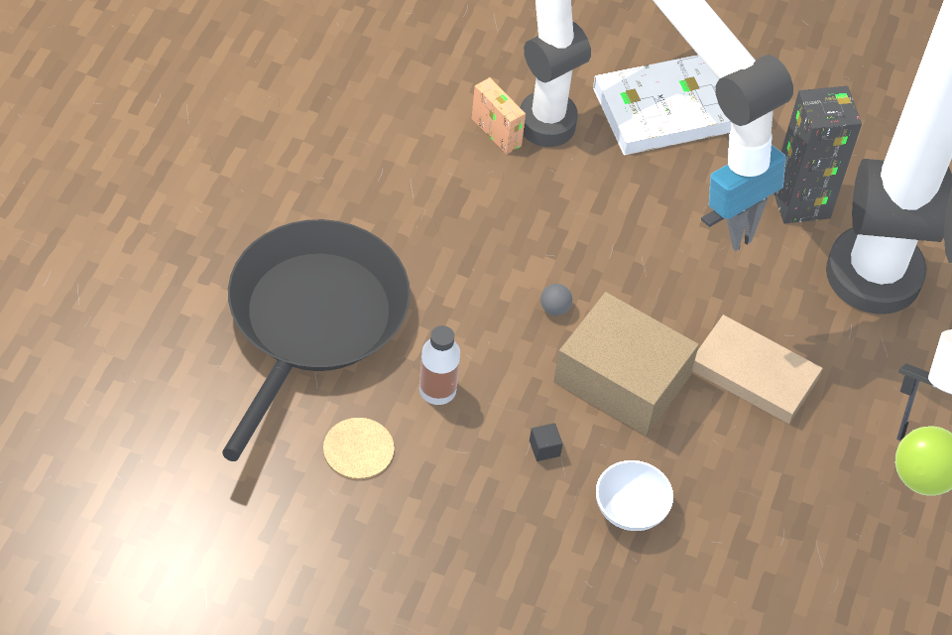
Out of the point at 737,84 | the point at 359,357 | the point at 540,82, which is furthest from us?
the point at 540,82

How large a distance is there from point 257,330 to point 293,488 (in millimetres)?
243

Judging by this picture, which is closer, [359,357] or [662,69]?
[359,357]

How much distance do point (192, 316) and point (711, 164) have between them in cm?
77.2

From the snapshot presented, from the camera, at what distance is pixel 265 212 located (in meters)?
2.88

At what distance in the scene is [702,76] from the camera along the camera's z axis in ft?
9.96

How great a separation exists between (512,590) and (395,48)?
901mm

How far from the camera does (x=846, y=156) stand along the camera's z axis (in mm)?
2819

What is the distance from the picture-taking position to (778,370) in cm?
274.8

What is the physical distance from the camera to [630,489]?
265.4 cm

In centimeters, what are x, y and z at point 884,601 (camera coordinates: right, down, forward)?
(50.6, 35.2, 259.0)

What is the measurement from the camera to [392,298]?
2.79 m

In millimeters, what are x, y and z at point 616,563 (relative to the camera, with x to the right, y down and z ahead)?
(175, 305, 2596)

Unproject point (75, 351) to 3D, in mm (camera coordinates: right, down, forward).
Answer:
(-522, 45, 2725)

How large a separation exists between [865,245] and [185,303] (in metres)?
0.91

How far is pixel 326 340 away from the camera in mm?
2755

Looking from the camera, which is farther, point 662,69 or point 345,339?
point 662,69

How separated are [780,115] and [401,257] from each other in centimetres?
61.6

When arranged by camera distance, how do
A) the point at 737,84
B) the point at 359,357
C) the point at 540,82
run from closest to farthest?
1. the point at 737,84
2. the point at 359,357
3. the point at 540,82

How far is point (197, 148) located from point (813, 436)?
94.3 centimetres

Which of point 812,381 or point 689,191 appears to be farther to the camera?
point 689,191

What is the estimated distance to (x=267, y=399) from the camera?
8.649 ft

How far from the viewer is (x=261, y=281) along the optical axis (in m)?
2.80
